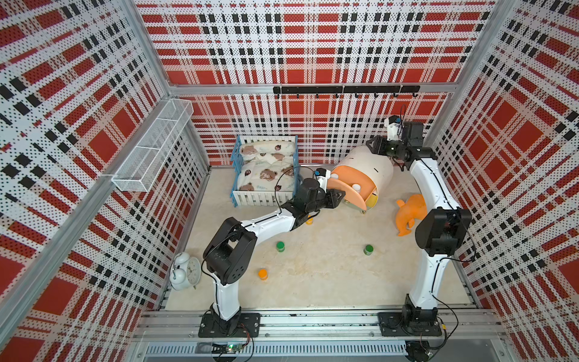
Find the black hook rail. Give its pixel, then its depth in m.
(277, 90), 0.897 m
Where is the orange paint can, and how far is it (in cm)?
(263, 275), 83.2 cm
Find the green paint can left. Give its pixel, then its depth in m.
(280, 246), 0.902 m
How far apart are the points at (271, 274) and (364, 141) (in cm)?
80.1
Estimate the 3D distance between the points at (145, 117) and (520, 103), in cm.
124.8
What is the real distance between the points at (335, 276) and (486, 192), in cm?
63.8
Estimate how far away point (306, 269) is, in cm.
87.9
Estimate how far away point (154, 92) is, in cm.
85.5
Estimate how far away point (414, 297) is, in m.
0.655
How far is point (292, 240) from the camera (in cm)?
95.5
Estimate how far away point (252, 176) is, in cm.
108.2
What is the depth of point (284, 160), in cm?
112.5
